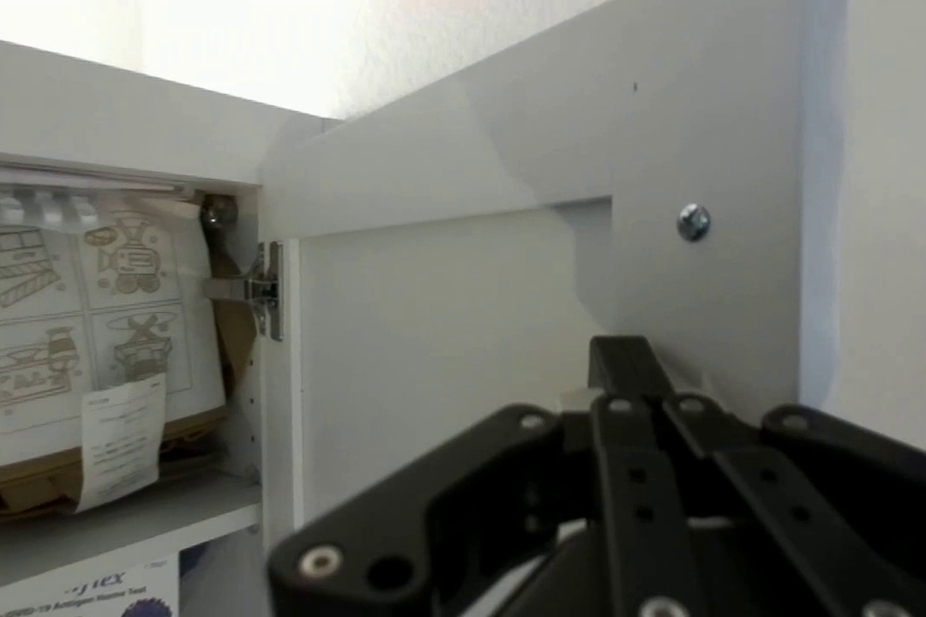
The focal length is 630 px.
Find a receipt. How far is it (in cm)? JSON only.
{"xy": [123, 441], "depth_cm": 42.3}
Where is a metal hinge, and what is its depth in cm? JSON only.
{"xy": [262, 292], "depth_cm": 41.9}
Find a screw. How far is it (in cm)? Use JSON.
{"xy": [694, 222], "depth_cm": 16.8}
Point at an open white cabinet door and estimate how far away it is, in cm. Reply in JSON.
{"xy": [429, 318], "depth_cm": 28.4}
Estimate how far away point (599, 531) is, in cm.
9.0
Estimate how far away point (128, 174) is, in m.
0.38
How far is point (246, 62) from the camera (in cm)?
58.2
